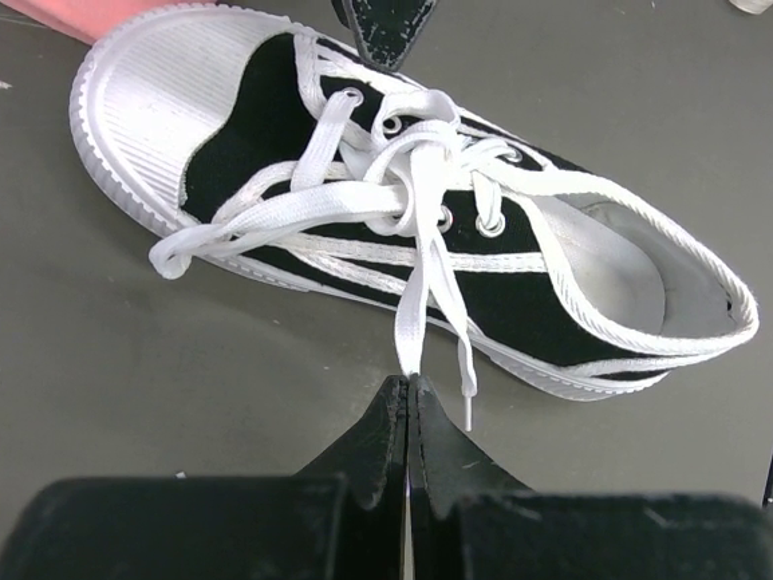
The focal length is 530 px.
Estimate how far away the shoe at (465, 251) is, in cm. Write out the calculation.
Physical size ~ 22.5 cm
Edge pixels: (75, 81), (708, 358)
Size in pixels = sqrt((708 - 75)**2 + (358 - 81)**2) = 691 px
Distance = focal length * physical size / size in pixels = 530 * 22.5 / 691 = 17.3 cm
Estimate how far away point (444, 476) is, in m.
0.081
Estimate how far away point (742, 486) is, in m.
0.283
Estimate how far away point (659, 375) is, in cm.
20.7
